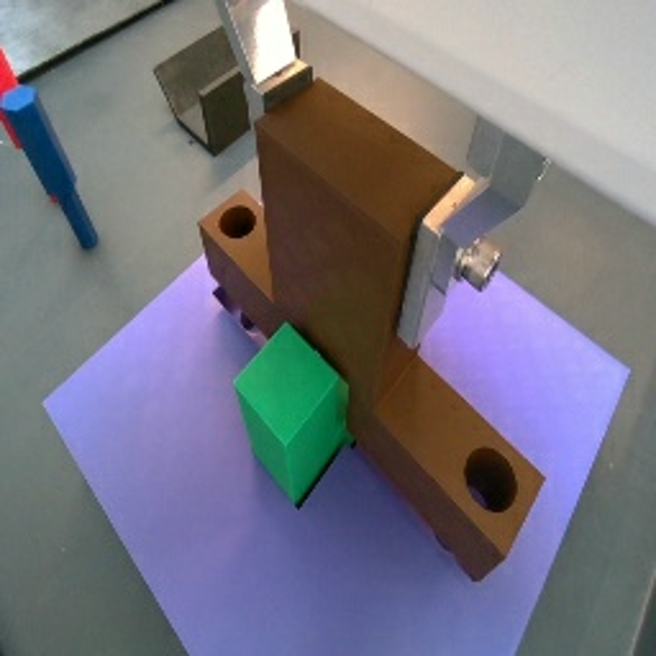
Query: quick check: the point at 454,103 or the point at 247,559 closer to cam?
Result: The point at 247,559
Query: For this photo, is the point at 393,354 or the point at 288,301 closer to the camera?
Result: The point at 393,354
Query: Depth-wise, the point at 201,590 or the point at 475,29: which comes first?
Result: The point at 475,29
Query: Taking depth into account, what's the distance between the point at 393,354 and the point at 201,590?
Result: 4.5in
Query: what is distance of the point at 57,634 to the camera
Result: 8.4in
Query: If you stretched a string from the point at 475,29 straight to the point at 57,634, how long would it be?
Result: 10.8in
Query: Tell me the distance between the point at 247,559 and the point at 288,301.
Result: 3.5in
